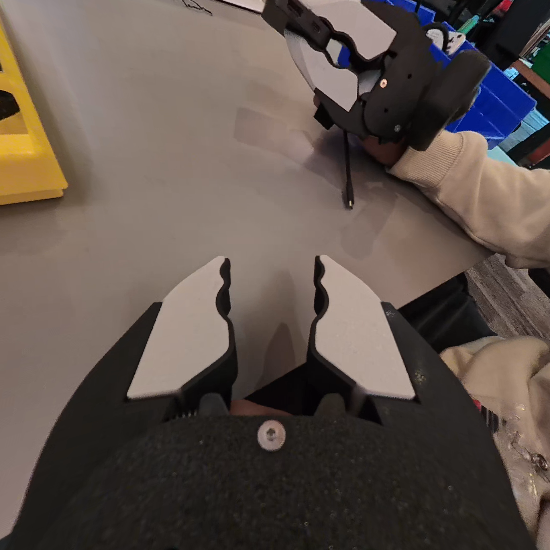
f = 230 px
From where this photo was taken, how far away is the cream sleeve @ <476, 193> in cm?

I'd estimate 28.3 centimetres.

Compare the spot at pixel <51, 350> with the spot at pixel <533, 70>: which one is closer to the camera?

The spot at pixel <51, 350> is the nearer one.

Depth difference? the table @ <149, 178> vs. the yellow bin @ <21, 143>. Answer in cm.

The table @ <149, 178> is 7.6 centimetres farther back.

how far is the cream sleeve @ <476, 193> from the yellow bin @ <21, 143> in real life
Answer in cm.

They're about 41.1 centimetres apart.

Which sits in front relative to the camera, the spot at pixel <3, 418> or the spot at pixel <150, 249>?

The spot at pixel <3, 418> is closer.

For this image, is the camera closer to the spot at pixel <13, 467> or not, when compared with the spot at pixel <393, 190>?

yes

So how far away from us is the spot at pixel <400, 330> in this picture in cm?

Its depth is about 7.9 centimetres.

